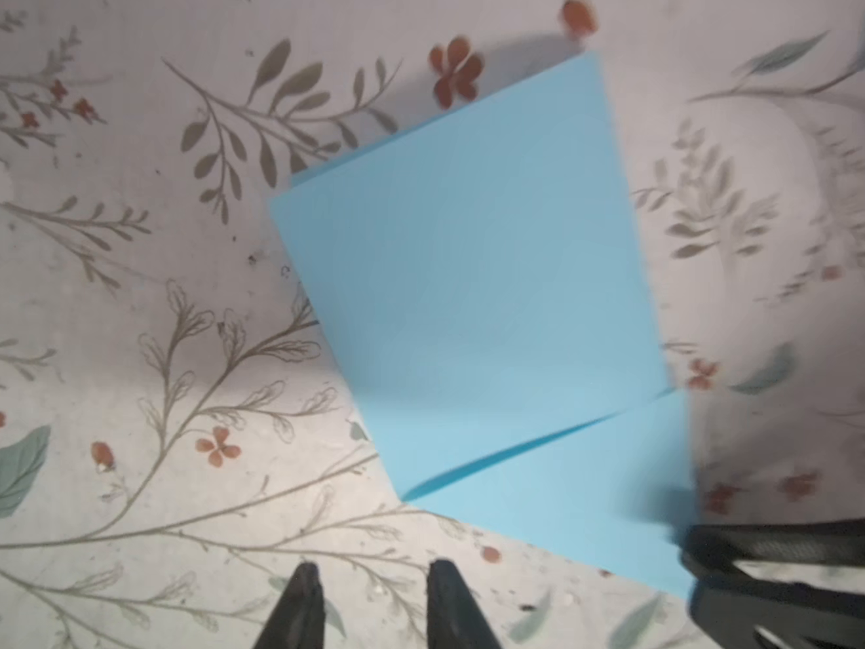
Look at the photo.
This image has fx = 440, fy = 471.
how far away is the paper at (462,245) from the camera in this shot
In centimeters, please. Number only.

13.5

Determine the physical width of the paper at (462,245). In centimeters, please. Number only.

10.4

